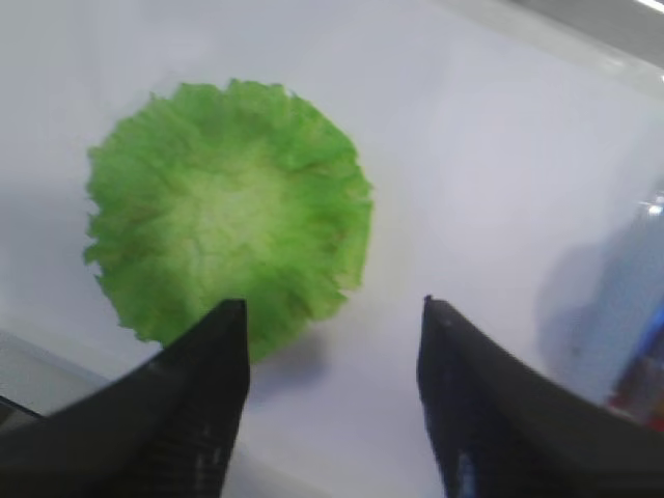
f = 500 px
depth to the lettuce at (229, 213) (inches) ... 8.2
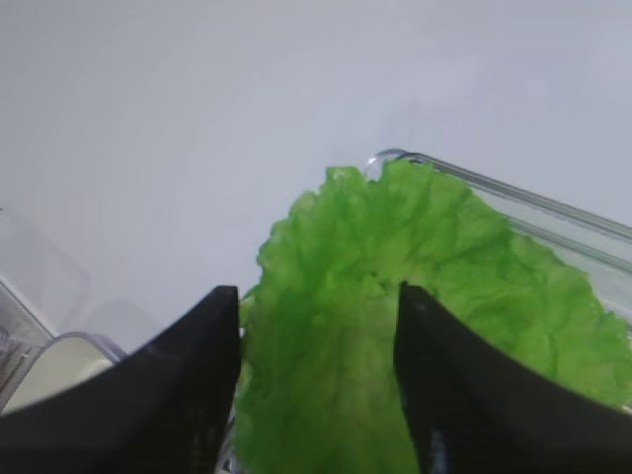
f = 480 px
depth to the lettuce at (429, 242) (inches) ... 6.5
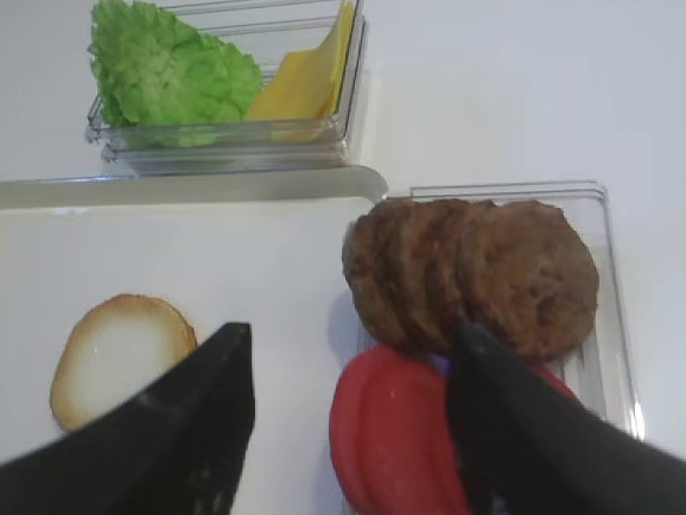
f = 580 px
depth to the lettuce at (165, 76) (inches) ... 18.2
